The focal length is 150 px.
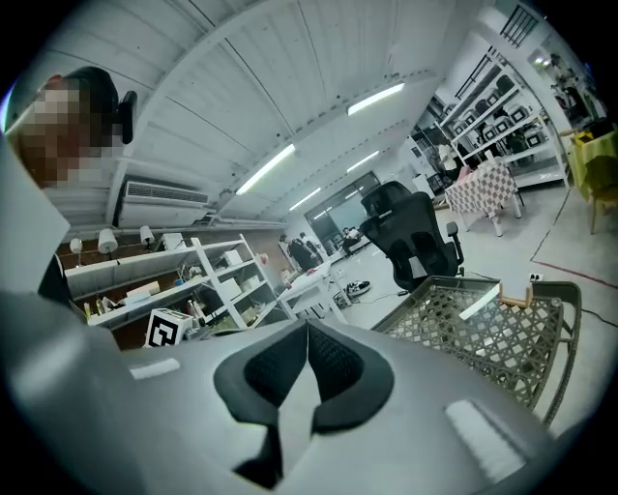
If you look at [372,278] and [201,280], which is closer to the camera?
[201,280]

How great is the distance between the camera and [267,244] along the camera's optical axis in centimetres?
476.2

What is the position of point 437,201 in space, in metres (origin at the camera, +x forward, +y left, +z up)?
(3.949, -4.406, 1.578)

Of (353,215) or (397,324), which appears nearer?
(397,324)

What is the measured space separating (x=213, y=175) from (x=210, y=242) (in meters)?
1.398

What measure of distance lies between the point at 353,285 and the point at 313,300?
1110mm

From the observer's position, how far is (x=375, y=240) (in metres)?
1.046

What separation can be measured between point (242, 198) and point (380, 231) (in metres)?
3.214

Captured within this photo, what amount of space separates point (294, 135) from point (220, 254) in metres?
2.517

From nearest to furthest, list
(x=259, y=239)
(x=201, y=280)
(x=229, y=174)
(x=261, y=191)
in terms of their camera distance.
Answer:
1. (x=201, y=280)
2. (x=229, y=174)
3. (x=261, y=191)
4. (x=259, y=239)

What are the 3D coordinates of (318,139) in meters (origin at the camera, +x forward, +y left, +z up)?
(2.639, -0.209, 2.250)

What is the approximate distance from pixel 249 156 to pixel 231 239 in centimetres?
206.3

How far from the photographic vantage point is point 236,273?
2.739 m

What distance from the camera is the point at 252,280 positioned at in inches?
91.26

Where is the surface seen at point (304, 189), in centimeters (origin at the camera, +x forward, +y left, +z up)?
(453.9, 15.4, 190.1)

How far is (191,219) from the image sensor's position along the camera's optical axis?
2.114 m

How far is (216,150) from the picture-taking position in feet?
5.277

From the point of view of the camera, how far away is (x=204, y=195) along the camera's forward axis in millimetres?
1982

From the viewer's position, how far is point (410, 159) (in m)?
4.564

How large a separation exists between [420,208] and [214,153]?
8.027 ft

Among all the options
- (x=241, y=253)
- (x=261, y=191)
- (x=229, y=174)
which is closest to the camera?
(x=229, y=174)

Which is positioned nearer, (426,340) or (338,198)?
(426,340)

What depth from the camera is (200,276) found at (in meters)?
1.573
